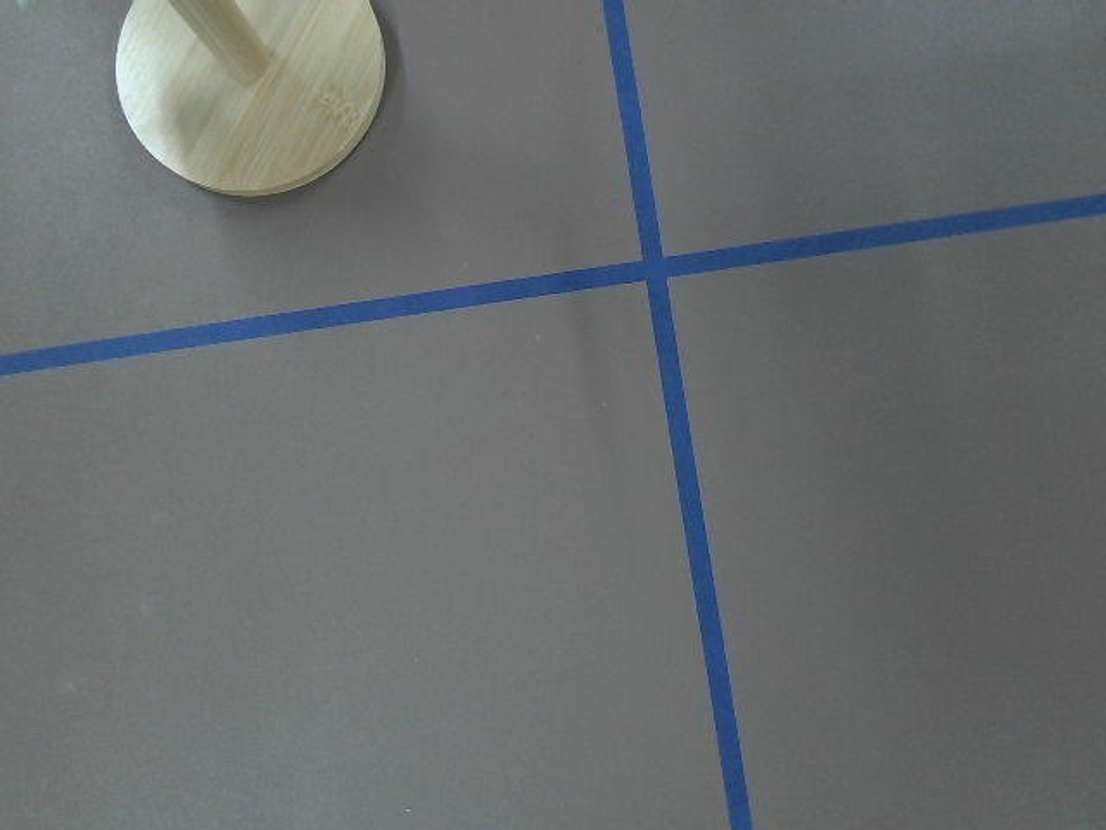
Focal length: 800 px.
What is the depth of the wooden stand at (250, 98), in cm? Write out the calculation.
Real size ≈ 12.3 cm
Opposite edges: (120, 98), (381, 98)
Size in the image = 381 - 120 = 261 px
Distance = focal length × real size / size in the image = 800 × 12.3 / 261 = 37.7 cm
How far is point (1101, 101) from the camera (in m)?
0.387
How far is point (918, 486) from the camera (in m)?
0.379
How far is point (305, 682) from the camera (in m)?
0.377
